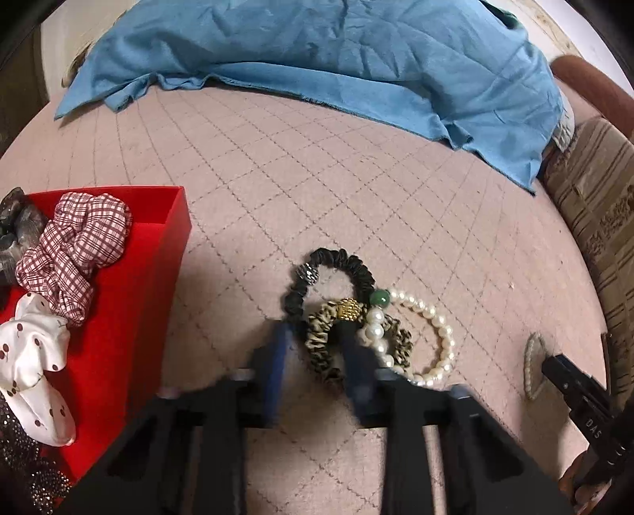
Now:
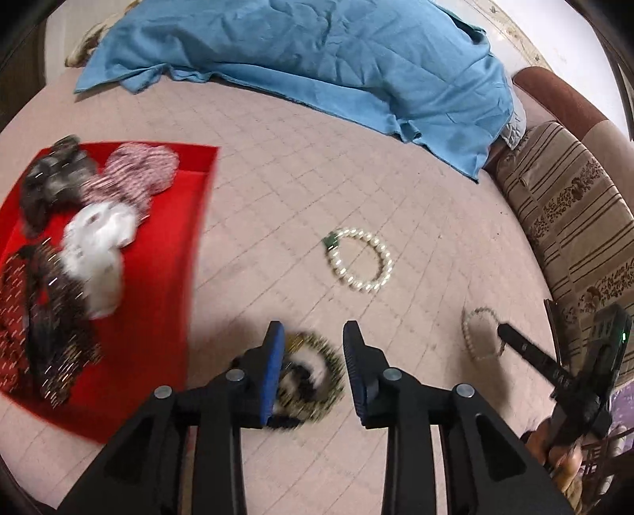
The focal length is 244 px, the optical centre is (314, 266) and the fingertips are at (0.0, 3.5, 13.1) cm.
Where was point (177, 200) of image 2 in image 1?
[131, 272]
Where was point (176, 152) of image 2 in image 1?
[123, 202]
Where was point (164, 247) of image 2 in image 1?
[109, 357]
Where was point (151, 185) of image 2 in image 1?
[88, 261]
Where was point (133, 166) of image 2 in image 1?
[70, 231]
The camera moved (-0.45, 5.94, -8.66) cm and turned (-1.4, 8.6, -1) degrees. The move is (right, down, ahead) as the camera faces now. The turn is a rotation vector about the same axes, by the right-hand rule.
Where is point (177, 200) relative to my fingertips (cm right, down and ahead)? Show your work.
Same point in image 1: (131, 272)
Lens distortion: too large to triangulate
Depth by eye ≈ 18.5 cm
Right of the camera ≈ -12.1 cm
Down from the camera ≈ -5.8 cm
From the fingertips = (right, down, depth) − fingertips = (-12.1, -5.8, 18.5) − (0.0, 3.5, 13.1) = (-12.1, -9.3, 5.4) cm
Between the fingers? no
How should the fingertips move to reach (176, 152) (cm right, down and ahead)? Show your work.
Same point in image 1: (123, 202)
Lens distortion: too large to triangulate
Depth by eye ≈ 18.1 cm
Right of the camera ≈ -12.7 cm
Down from the camera ≈ -10.5 cm
From the fingertips = (right, down, depth) − fingertips = (-12.7, -10.5, 18.1) − (0.0, 3.5, 13.1) = (-12.7, -14.0, 5.0) cm
Between the fingers? no
